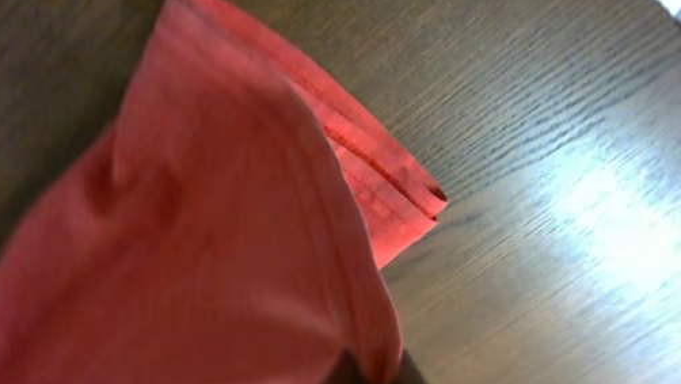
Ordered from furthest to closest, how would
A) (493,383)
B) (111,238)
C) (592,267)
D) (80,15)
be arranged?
(493,383), (592,267), (111,238), (80,15)

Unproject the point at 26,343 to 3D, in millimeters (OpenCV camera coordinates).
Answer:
(-153, 74, 223)

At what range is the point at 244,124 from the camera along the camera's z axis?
0.19 m

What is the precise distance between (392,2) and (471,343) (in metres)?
0.20

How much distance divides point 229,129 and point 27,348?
0.498ft

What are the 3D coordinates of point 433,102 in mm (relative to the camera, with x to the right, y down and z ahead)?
(43, -41, 203)

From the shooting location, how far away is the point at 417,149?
211 mm

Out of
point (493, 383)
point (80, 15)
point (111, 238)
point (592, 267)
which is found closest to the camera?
point (80, 15)

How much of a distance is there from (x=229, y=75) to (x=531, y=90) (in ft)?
0.45

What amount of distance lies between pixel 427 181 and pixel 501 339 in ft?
0.40

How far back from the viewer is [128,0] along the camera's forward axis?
0.18 meters

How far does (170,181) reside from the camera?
19.7 cm

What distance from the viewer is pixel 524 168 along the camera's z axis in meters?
0.22

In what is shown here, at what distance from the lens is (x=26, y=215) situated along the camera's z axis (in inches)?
8.23

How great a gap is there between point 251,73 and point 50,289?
0.14m

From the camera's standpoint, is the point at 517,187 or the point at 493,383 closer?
the point at 517,187

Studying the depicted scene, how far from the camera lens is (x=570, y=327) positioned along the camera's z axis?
0.855 feet

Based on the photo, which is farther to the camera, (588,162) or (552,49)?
(588,162)

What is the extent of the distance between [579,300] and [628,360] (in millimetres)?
71

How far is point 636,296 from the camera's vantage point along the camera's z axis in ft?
0.84

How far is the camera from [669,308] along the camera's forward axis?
10.30 inches

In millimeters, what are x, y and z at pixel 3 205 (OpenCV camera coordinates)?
(-151, 6, 208)
